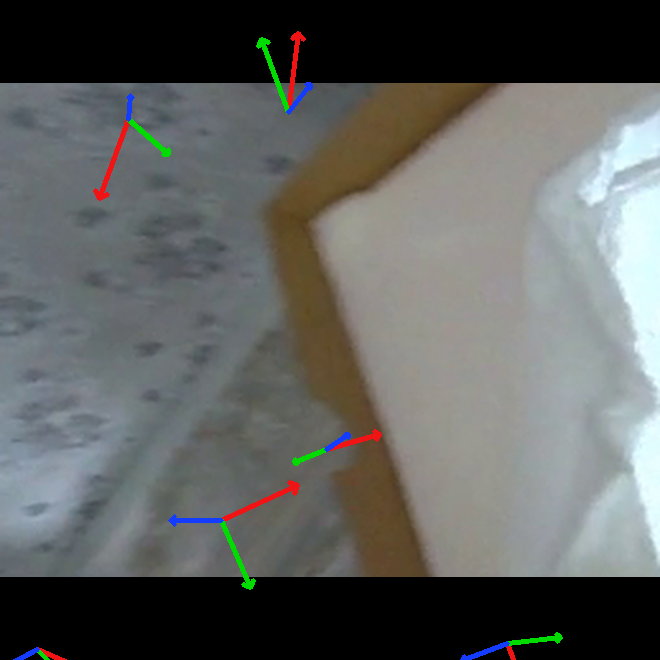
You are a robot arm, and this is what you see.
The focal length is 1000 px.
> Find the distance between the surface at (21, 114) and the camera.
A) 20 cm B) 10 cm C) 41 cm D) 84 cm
C
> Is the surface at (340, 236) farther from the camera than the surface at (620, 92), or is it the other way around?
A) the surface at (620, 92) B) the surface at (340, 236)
B
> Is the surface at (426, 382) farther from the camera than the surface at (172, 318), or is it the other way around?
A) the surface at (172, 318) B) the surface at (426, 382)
A
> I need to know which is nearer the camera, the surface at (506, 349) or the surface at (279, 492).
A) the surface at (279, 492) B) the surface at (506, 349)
B
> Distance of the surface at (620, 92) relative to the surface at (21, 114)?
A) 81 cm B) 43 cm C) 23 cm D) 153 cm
C
